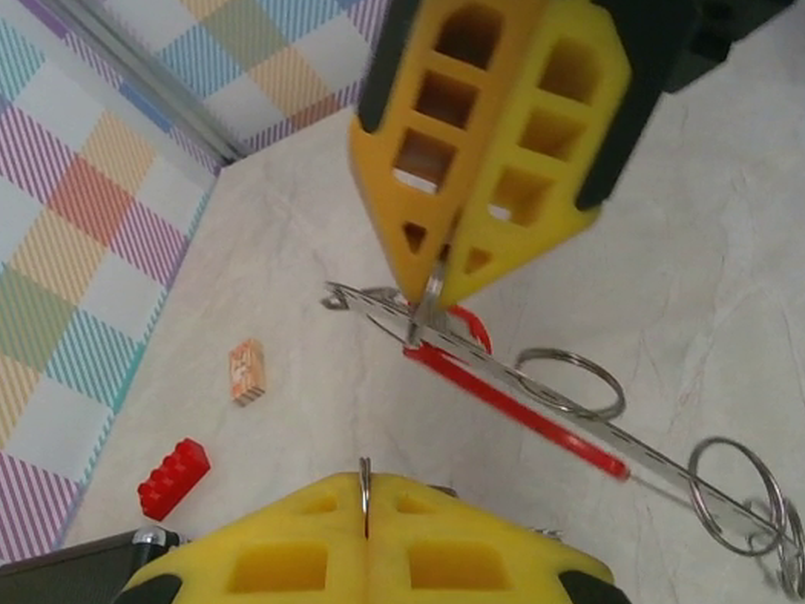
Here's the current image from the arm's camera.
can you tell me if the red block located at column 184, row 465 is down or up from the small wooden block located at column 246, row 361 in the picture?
down

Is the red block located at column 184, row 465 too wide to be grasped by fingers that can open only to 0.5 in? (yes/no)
yes

